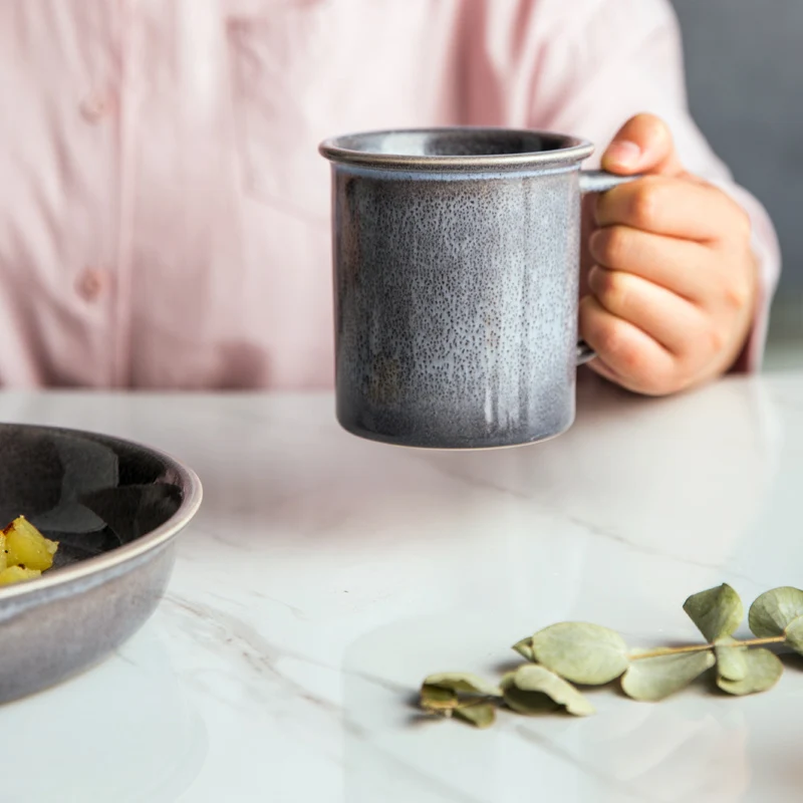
estimated width of the gray speckled mug at (459, 284) - 97 mm
the mug handle at (586, 188) end-to-end length - 65 mm
the gray speckled mug at (459, 284) z-depth - 535 mm
